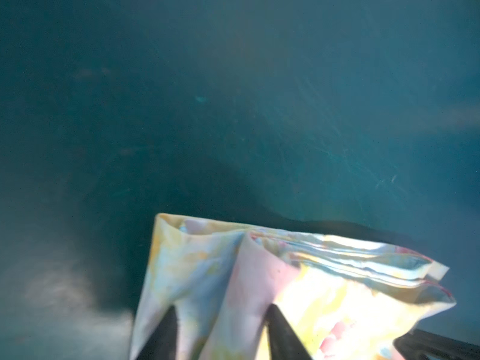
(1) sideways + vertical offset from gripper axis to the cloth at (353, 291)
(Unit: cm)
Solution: It's 8.6 cm right and 3.0 cm down in the gripper's frame.
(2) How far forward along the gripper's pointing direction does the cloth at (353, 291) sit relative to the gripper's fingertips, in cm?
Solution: 2.8 cm forward.
